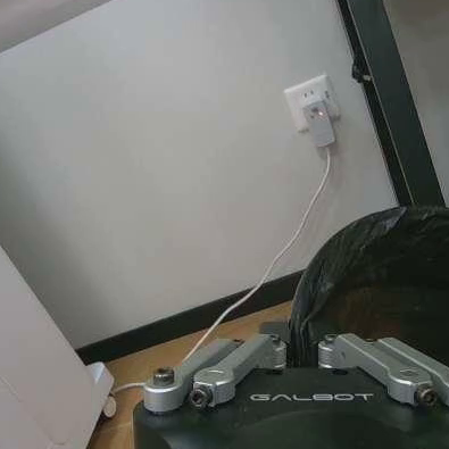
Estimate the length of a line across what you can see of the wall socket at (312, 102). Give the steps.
Actual size ≈ 8.5 cm
Edges: (290, 111), (333, 94)
Size in pixels = √((333 - 290)² + (111 - 94)²) = 46 px
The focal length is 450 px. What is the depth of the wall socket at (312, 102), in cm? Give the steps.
Distance from the camera = focal length · actual size / size in pixels = 450 · 8.5 / 46 = 83.2 cm
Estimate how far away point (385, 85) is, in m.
0.582
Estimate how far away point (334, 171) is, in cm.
90.4
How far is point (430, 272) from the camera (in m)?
0.312
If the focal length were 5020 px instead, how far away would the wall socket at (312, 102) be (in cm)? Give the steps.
Distance from the camera = focal length · actual size / size in pixels = 5020 · 8.5 / 46 = 927.6 cm
